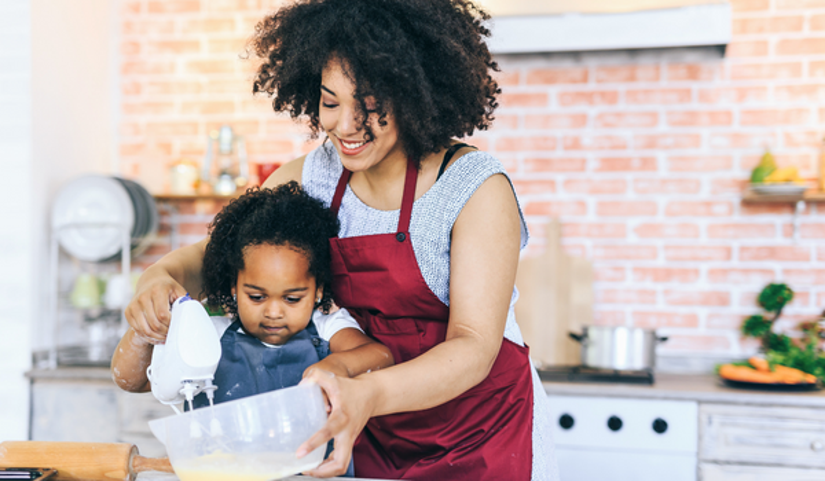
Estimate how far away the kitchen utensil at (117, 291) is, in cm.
243.8
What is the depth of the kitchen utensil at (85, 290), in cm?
245.5
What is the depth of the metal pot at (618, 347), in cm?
226.8
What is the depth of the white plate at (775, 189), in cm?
230.1
